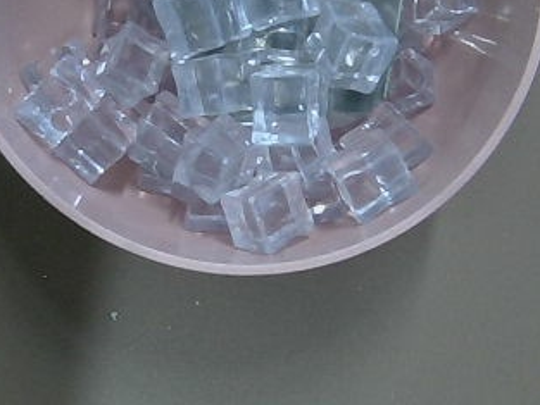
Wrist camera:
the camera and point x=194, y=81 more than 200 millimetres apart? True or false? True
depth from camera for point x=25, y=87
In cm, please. Roughly 29.6 centimetres
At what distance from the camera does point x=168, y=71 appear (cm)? Roughly 29.9 centimetres
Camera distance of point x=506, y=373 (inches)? Roughly 14.4 inches
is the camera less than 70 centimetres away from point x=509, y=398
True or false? True
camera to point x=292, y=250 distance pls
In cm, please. Roughly 27.8 centimetres
